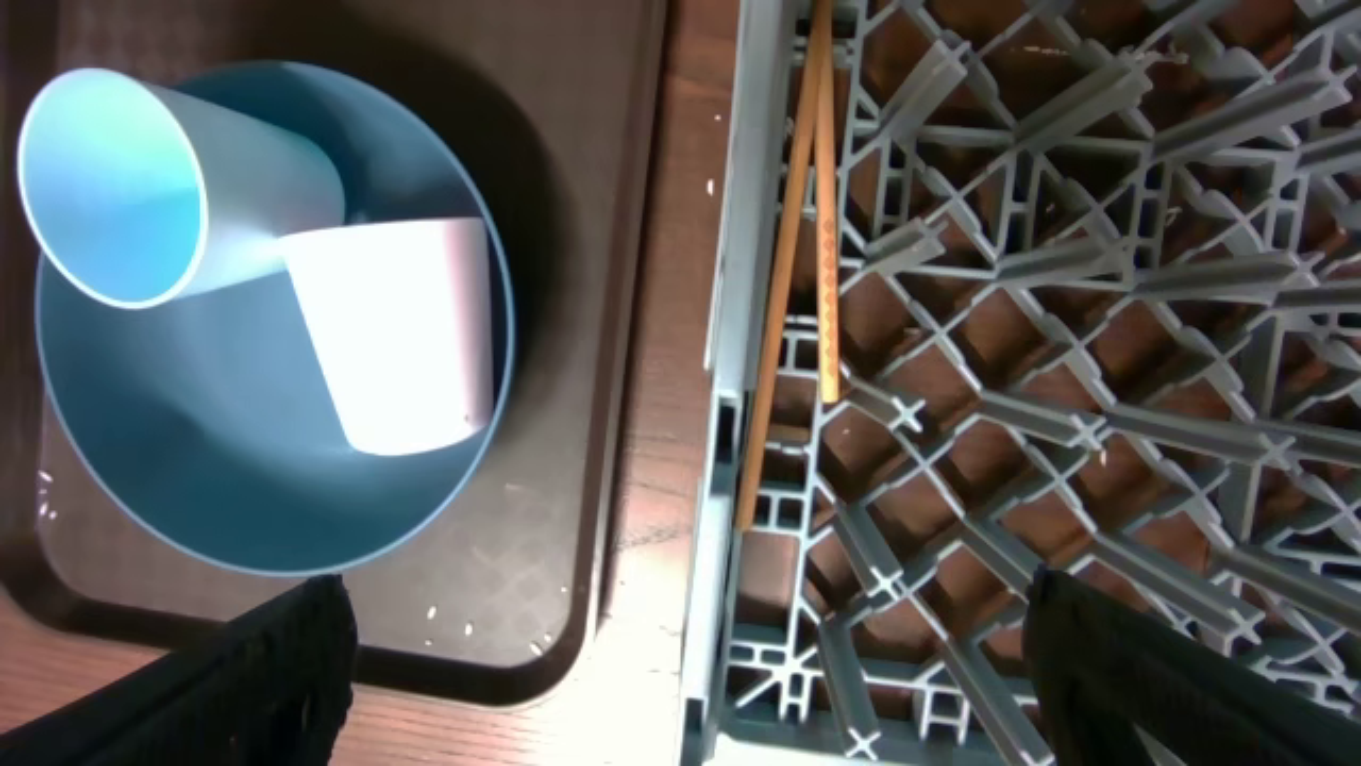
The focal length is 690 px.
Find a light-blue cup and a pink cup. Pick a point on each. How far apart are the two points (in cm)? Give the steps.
Light-blue cup: at (126, 158), depth ≈ 25.3 cm
Pink cup: at (394, 337), depth ≈ 24.5 cm
Gap in the image plane ≈ 12.3 cm
Depth gap = 25.3 - 24.5 = 0.8 cm
Distance = sqrt(gap in the image plane^2 + depth gap^2) = sqrt(12.3^2 + 0.8^2) = 12.3 cm
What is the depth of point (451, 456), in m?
0.281
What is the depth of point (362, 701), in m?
0.331
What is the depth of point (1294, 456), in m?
0.254
